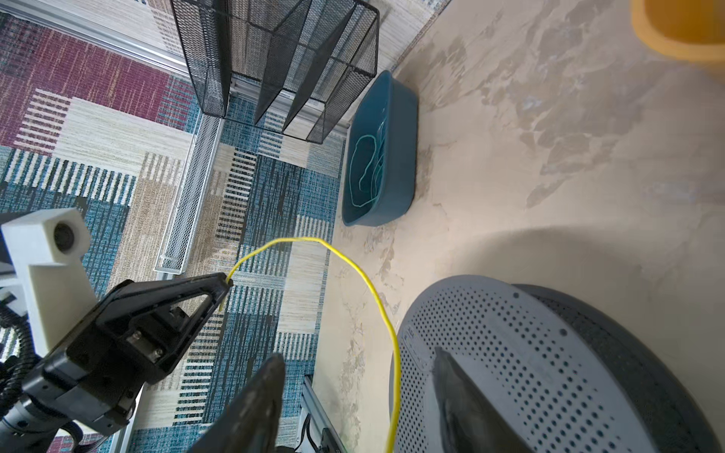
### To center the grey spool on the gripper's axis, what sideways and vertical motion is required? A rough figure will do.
Translate 0.11 metres right and 0.04 metres down.

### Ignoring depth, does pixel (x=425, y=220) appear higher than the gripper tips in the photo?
Yes.

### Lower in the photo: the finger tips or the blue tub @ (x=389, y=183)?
In the photo, the finger tips appear lower than the blue tub @ (x=389, y=183).

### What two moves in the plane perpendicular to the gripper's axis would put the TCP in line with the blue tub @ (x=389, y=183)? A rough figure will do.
Move the gripper 0.05 metres right and 0.03 metres down.

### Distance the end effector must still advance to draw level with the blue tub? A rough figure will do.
The blue tub is 0.29 metres ahead.

